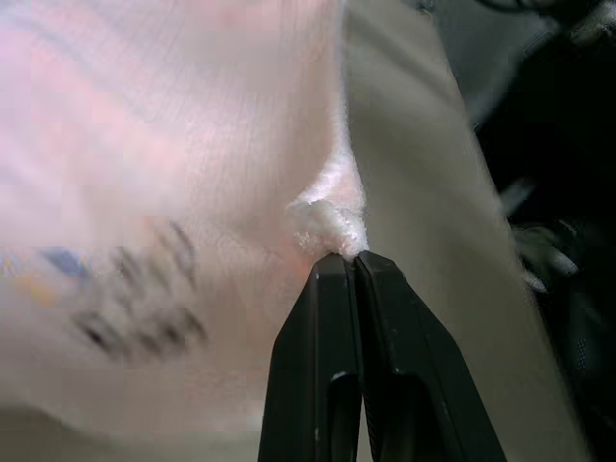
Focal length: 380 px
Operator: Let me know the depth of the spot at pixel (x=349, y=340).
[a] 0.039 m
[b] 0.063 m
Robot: b
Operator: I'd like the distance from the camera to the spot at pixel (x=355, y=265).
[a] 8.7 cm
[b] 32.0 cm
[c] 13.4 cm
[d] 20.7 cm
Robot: a
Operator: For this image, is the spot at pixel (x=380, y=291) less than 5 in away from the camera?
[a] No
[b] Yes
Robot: b
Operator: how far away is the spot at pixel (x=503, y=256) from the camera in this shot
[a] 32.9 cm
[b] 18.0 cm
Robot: a
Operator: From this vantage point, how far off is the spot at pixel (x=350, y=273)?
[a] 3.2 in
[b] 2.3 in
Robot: a
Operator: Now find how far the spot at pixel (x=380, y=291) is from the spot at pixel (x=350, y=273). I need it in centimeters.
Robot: 0.9 cm
